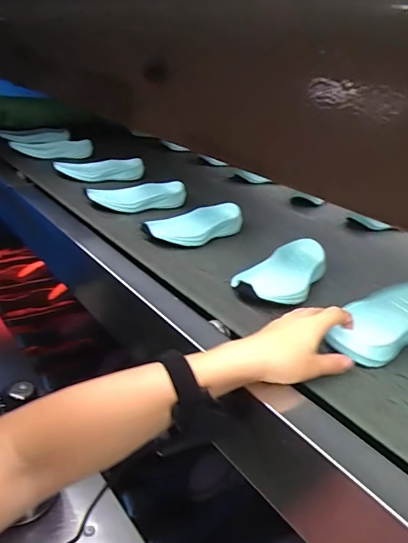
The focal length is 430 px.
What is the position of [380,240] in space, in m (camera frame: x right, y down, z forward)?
(0.358, -0.063, 0.875)

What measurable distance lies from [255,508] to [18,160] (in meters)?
0.955

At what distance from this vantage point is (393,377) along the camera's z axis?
17.85 inches

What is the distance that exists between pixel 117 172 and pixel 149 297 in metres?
0.559

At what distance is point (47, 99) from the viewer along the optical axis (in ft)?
3.579

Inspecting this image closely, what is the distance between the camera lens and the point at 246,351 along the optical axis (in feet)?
1.247

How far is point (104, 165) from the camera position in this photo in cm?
100.7

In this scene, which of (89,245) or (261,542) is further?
(261,542)

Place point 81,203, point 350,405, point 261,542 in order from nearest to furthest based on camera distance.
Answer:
point 350,405, point 261,542, point 81,203

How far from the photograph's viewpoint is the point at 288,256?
651 millimetres

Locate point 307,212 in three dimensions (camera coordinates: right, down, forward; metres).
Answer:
(0.236, -0.136, 0.986)

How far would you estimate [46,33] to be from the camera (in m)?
0.322

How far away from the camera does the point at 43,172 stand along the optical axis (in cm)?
101.0

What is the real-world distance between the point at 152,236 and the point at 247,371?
364 millimetres

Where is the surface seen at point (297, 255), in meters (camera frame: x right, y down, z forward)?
(0.143, -0.025, 0.656)

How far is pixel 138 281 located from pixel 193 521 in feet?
1.646

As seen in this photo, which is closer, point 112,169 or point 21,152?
point 112,169

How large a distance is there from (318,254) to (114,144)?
0.964 m

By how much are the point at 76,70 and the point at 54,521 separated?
0.679 m

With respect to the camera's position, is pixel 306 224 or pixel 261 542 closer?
pixel 261 542

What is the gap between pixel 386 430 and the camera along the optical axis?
0.376m

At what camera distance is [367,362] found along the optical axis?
0.454 metres

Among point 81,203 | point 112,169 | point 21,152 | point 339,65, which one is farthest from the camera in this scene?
point 21,152
